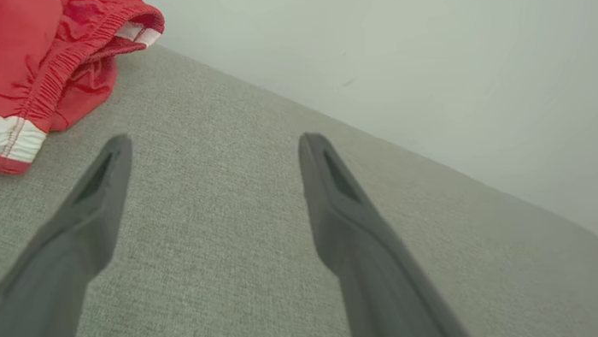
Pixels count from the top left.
(1) Say how far the stitched white hem at [13, 138] is from the spot at [66, 155]. (Unit: cm) Roughly is fine. Spell it out.
Solution: five centimetres
(2) By what amount is the spot at [379, 97] deeper than the spot at [73, 0] in cm? Roughly is fine. Spell it out.
Solution: forty-two centimetres
(3) How much distance separates the camera from the stitched white hem at [13, 138] in cm? Roughly is fine. Spell it out.
Solution: nineteen centimetres
(4) Determine the distance from the spot at [482, 153] to the spot at [122, 35]. (Unit: cm) Roughly is fine. Spell it out.
Solution: sixty-seven centimetres
